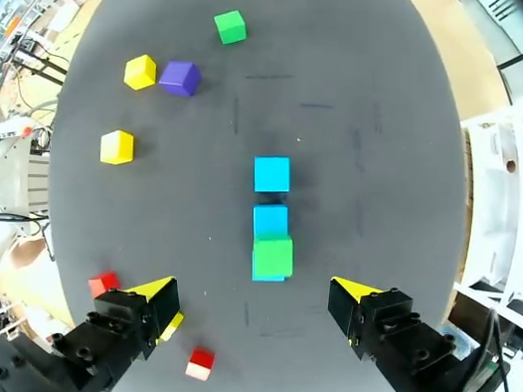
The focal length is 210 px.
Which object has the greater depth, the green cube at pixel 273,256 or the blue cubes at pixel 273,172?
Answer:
the blue cubes
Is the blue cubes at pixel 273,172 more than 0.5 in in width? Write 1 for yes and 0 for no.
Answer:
1
